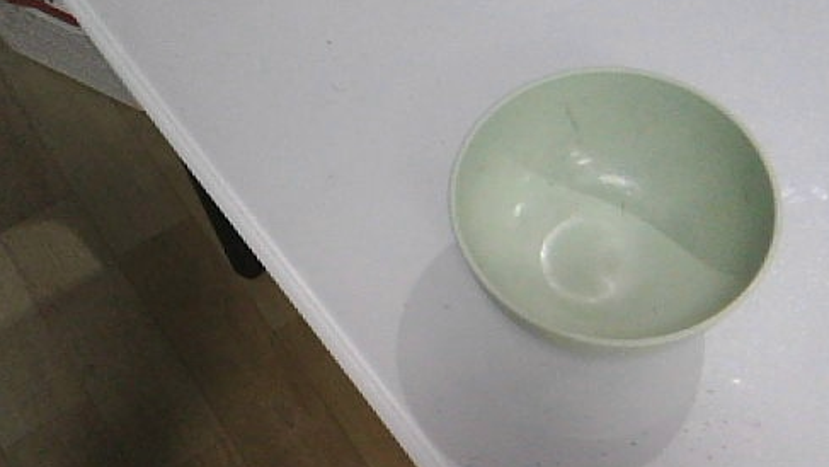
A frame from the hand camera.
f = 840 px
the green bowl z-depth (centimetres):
39.0
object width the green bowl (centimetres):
12.9
